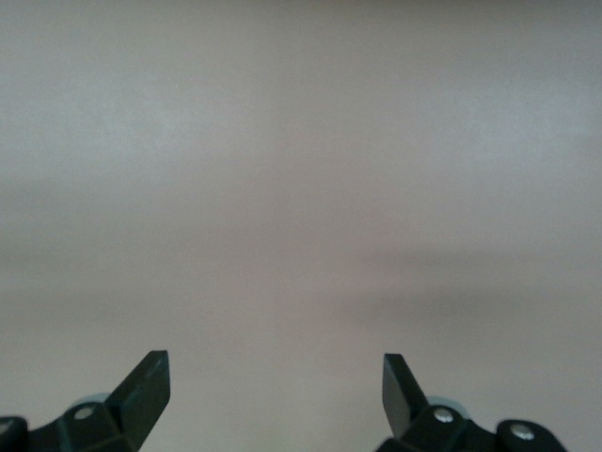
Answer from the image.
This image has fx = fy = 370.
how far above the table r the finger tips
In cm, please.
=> I'd estimate 41.2 centimetres.
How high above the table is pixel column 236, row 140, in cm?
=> It's 0.0 centimetres up.
